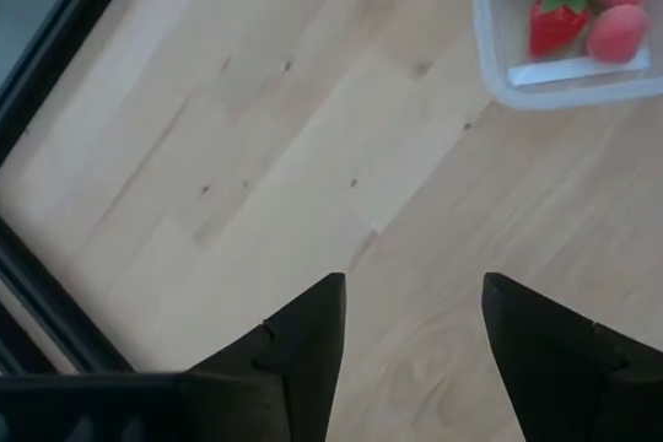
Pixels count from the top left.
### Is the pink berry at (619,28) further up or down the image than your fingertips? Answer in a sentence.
The pink berry at (619,28) is further up in the image.

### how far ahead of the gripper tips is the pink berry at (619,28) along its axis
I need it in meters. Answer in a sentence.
In the pointing direction, the distance still to close between the jaws and the pink berry at (619,28) is 0.148 meters.

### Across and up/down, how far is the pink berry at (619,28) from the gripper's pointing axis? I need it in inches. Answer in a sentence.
The alignment correction needed for the pink berry at (619,28) in the gripper's own frame is 4.8 inches to the right and 3.3 inches up.

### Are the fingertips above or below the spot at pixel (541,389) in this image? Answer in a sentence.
In the image, the fingertips are above the spot at pixel (541,389).

